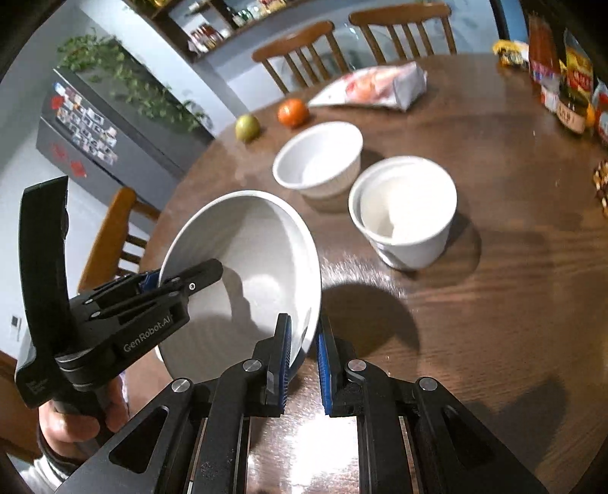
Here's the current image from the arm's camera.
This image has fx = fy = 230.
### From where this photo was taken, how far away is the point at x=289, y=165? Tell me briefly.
The point at x=289, y=165 lies at roughly 288 millimetres from the camera.

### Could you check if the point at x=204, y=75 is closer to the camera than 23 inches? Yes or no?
no

